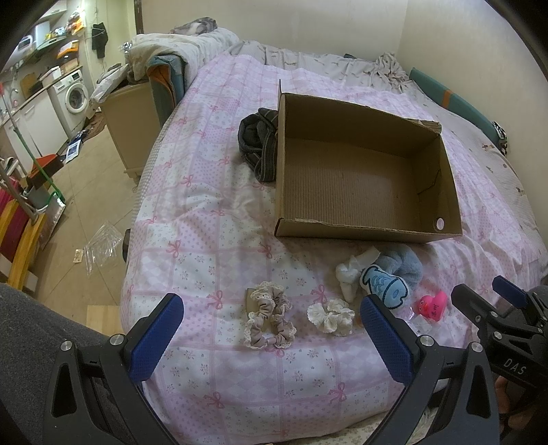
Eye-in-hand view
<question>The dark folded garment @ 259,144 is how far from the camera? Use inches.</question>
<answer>14.4 inches</answer>
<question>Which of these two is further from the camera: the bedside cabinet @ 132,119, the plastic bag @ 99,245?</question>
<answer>the plastic bag</answer>
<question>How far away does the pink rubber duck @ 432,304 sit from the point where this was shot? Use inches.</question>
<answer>8.4 inches</answer>
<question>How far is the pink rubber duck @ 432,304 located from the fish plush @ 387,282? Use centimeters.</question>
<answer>10.0 centimeters</answer>
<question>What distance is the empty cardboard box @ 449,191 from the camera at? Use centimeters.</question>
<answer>24.7 centimeters</answer>
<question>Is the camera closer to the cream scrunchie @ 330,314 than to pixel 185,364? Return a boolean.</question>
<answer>false</answer>
